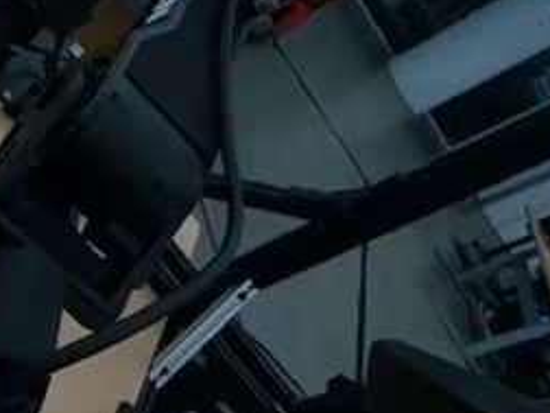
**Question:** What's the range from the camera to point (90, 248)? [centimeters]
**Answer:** Somewhere near 28.5 cm.

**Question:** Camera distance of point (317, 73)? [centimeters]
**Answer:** 533.6 cm.

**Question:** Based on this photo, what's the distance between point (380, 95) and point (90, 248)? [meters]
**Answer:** roughly 5.837 m

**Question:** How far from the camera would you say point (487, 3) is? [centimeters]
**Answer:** Close to 607.2 cm.

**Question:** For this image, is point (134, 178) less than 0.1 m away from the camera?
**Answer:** Nope

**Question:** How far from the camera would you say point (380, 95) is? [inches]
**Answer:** It's roughly 235.7 in from the lens.

